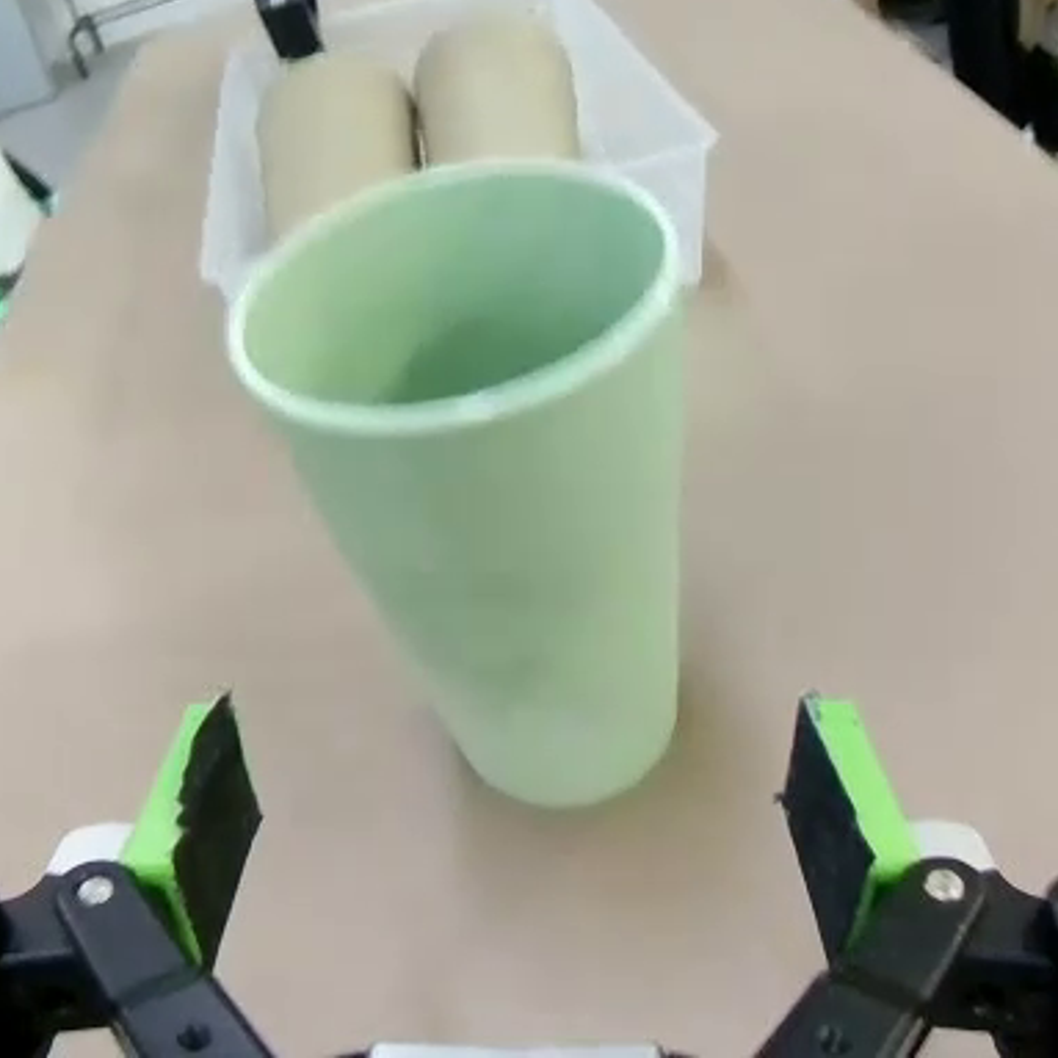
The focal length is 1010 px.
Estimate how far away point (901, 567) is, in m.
0.30
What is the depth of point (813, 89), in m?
0.56
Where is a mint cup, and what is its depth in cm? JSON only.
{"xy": [459, 346], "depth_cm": 23.2}
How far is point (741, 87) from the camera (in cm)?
57.4
